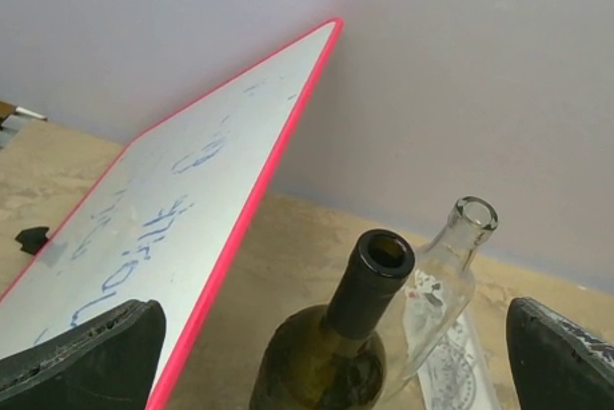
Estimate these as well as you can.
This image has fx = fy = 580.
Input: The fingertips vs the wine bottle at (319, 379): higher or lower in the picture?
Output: Higher.
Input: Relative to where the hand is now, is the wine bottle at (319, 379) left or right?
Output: left
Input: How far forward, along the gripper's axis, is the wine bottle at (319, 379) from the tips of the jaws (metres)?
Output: 0.067
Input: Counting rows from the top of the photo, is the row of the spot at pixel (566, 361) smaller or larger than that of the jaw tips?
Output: Larger.
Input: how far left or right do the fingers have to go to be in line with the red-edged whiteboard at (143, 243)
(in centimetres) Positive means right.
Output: -13.1
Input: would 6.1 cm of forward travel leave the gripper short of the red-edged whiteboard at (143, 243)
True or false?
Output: True.
